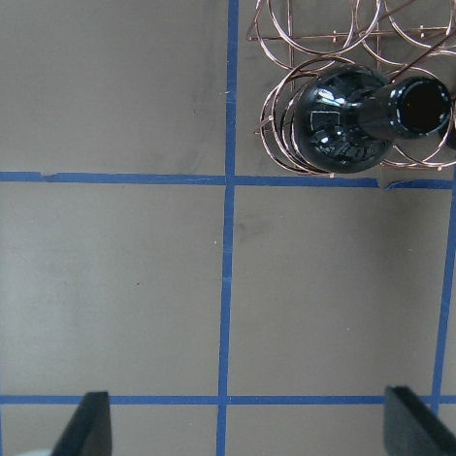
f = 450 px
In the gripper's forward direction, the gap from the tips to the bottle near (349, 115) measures 121 millimetres.
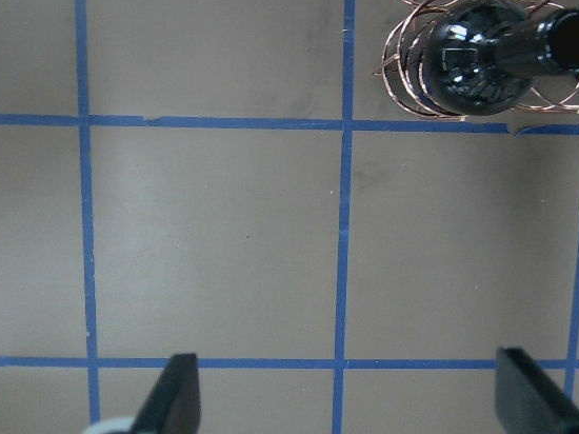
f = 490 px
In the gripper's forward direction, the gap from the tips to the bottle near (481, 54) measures 127 millimetres.
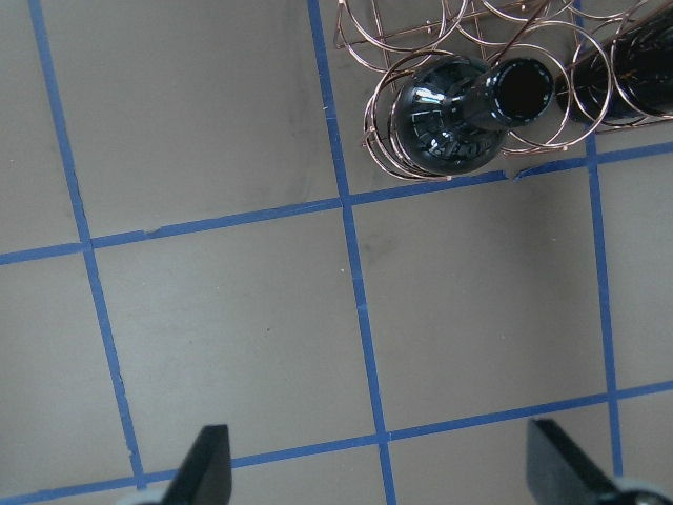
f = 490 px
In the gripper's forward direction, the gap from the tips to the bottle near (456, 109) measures 115 millimetres.
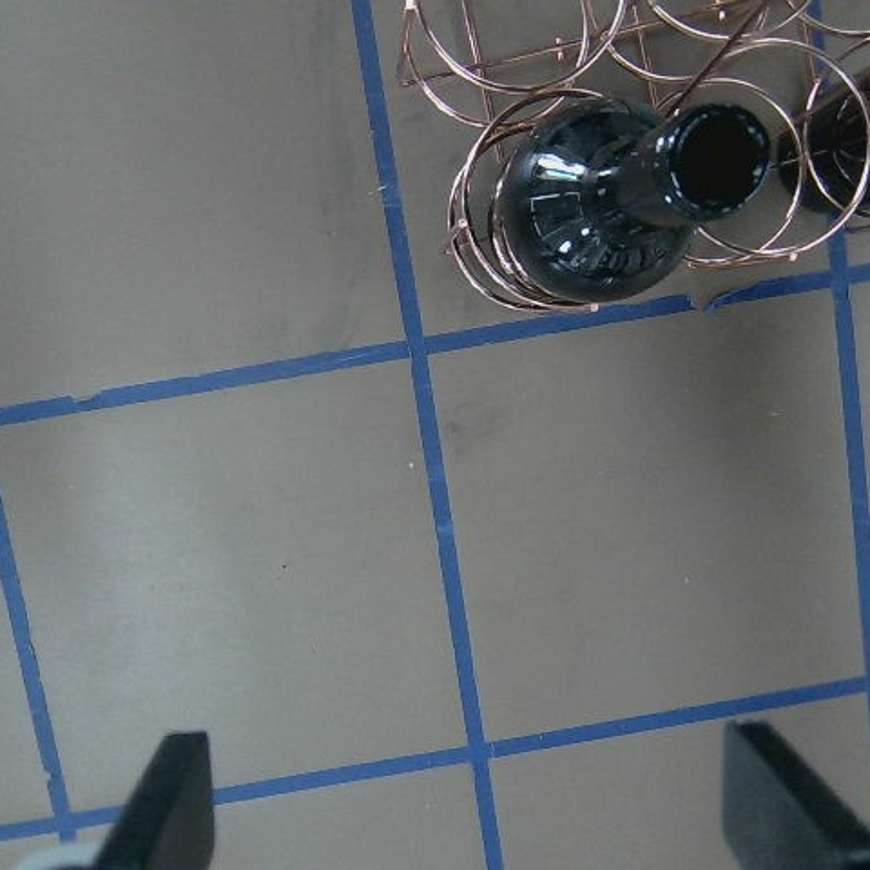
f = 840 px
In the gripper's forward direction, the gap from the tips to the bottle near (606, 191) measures 117 millimetres.
